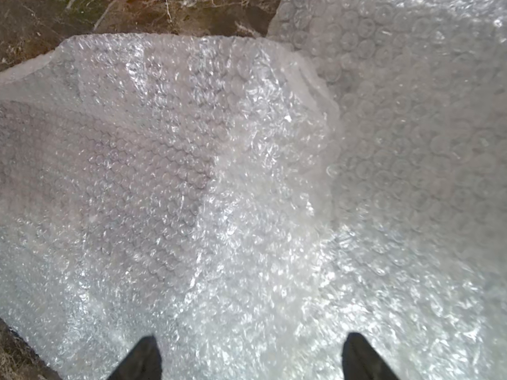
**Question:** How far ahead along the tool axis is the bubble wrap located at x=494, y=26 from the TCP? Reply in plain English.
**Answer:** Approximately 0.096 m.

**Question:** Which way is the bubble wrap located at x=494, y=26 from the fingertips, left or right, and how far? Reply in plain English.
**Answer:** About 0.112 m to the right.

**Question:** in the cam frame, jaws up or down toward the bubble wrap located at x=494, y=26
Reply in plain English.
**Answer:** Should be up.

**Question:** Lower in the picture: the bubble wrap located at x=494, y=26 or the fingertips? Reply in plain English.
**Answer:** The fingertips are lower in the picture.

